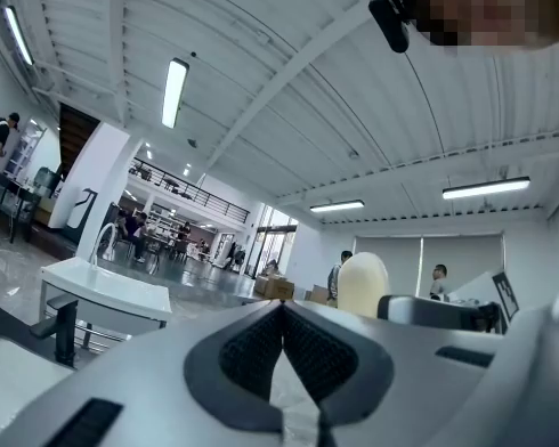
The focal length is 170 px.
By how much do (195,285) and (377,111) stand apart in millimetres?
3983

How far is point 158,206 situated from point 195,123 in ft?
10.14

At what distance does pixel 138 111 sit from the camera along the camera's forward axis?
6.882ft

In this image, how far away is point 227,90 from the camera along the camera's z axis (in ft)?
5.32

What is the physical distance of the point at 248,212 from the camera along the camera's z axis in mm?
4727

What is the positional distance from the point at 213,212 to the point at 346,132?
3.66 metres

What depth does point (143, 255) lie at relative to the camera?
11.022 ft

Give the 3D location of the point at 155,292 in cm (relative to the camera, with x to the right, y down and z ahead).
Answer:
(-78.5, 44.7, 91.9)

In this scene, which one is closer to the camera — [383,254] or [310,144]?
[310,144]

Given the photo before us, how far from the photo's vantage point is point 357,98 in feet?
4.50

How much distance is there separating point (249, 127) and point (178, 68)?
1172 mm

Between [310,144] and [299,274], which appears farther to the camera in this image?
[299,274]

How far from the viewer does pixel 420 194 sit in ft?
8.08

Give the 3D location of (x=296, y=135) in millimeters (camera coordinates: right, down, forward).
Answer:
(221, -1163, 2103)

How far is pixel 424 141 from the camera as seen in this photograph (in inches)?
59.90

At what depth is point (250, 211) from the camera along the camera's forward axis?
4724mm
